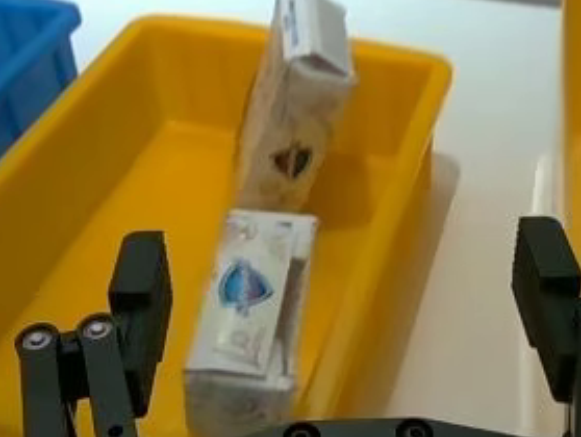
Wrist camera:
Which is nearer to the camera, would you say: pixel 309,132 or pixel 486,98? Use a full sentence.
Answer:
Measured from the camera, the closer of pixel 309,132 and pixel 486,98 is pixel 309,132.
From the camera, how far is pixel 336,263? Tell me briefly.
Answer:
The z-distance from the camera to pixel 336,263 is 40.3 centimeters.
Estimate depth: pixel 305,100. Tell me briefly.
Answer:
The camera's distance to pixel 305,100 comes out to 35.3 centimeters.
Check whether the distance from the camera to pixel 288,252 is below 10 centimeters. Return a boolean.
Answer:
False
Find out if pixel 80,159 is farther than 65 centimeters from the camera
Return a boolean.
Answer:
False
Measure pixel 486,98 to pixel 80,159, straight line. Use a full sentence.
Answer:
In the real scene, pixel 486,98 and pixel 80,159 are separated by 24.3 centimeters, point to point.
